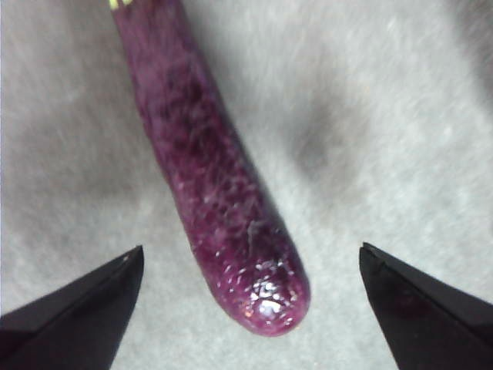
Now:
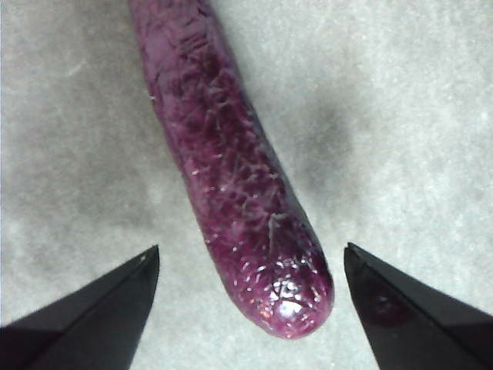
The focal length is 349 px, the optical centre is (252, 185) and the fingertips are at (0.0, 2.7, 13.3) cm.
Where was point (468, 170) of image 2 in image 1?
[435, 180]
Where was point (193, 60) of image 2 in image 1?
[178, 88]
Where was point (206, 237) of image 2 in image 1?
[192, 243]
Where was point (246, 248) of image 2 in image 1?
[228, 252]
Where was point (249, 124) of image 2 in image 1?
[230, 142]
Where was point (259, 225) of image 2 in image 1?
[239, 231]
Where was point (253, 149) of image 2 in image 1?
[233, 164]
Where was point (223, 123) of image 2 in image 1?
[205, 142]
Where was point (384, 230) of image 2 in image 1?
[359, 236]
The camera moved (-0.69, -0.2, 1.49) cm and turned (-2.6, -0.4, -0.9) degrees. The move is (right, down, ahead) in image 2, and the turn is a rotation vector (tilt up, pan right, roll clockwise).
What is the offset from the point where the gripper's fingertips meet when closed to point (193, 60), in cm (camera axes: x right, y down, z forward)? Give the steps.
Match in image 1: (178, 88)
Lens distortion: small
With the camera's turn undone = (178, 88) rotated by (2.6, 0.4, 0.9) degrees = (181, 70)
Shift in x = 181 − 193 = -12 px
Pixels from centre = 181 − 252 = -71 px
Depth = (focal length × move right − pixels from centre × move ahead) ÷ shift = (349 × (-0.69) − (-71) × 1.49) ÷ (-12) = (-240.81 − (-105.79)) ÷ (-12) = -135.02 ÷ (-12) = 11.3 cm
Right of the camera = (x − centre x) × depth ÷ focal length = (193 − 252) × 11.3 ÷ 349 = -1.9 cm
Down from the camera = (y − centre y) × depth ÷ focal length = (60 − 185) × 11.3 ÷ 349 = -4.0 cm
Offset = (right, down, depth) − fingertips = (-1.9, -4.0, 11.3) − (0.0, 2.7, 13.3) = (-1.9, -6.7, -2.0) cm
Would closing now pinch that exact spot? no
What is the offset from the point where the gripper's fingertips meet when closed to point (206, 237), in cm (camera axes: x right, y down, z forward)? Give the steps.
Match in image 1: (192, 243)
Lens distortion: small
With the camera's turn undone = (192, 243) rotated by (2.6, 0.4, 0.9) degrees = (194, 226)
Shift in x = 194 − 206 = -12 px
Pixels from centre = 194 − 252 = -58 px
Depth = (focal length × move right − pixels from centre × move ahead) ÷ shift = (349 × (-0.69) − (-58) × 1.49) ÷ (-12) = (-240.81 − (-86.42)) ÷ (-12) = -154.39 ÷ (-12) = 12.9 cm
Right of the camera = (x − centre x) × depth ÷ focal length = (206 − 252) × 12.9 ÷ 349 = -1.7 cm
Down from the camera = (y − centre y) × depth ÷ focal length = (237 − 185) × 12.9 ÷ 349 = 1.9 cm
Offset = (right, down, depth) − fingertips = (-1.7, 1.9, 12.9) − (0.0, 2.7, 13.3) = (-1.7, -0.8, -0.4) cm
Would closing now pinch that exact spot? yes
